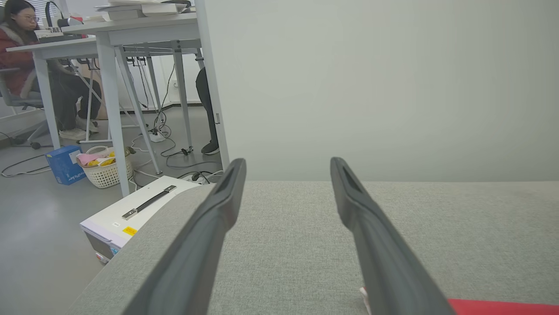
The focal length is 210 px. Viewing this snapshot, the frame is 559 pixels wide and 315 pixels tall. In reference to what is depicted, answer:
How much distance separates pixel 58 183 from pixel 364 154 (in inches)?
65.63

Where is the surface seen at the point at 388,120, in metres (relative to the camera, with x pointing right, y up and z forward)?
(0.273, 0.073, 0.531)

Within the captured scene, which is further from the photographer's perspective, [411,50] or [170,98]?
[170,98]

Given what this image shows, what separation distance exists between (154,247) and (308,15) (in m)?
0.525

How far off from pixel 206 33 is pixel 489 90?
682 mm

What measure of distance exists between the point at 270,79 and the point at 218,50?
14.0cm

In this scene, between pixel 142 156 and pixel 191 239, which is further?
pixel 142 156

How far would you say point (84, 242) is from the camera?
31.24 inches

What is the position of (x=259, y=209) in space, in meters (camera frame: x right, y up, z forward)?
(-0.034, -0.103, 0.371)

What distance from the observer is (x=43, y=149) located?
168.7cm

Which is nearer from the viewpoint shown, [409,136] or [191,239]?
[191,239]

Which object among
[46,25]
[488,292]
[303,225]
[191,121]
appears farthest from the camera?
[191,121]

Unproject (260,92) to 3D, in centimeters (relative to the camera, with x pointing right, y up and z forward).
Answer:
(-4.6, 14.2, 53.0)

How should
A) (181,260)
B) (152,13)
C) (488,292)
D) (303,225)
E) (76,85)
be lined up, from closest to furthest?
(181,260) < (488,292) < (303,225) < (152,13) < (76,85)

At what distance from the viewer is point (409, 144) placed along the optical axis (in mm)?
550

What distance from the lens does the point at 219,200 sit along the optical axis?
0.082 meters

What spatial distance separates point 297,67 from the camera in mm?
501

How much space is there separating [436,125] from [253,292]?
0.560m

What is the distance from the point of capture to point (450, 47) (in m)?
0.456

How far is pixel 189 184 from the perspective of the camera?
32.97 inches

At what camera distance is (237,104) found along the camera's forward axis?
0.544 metres

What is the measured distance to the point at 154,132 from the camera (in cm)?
191.6

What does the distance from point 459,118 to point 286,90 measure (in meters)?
0.435
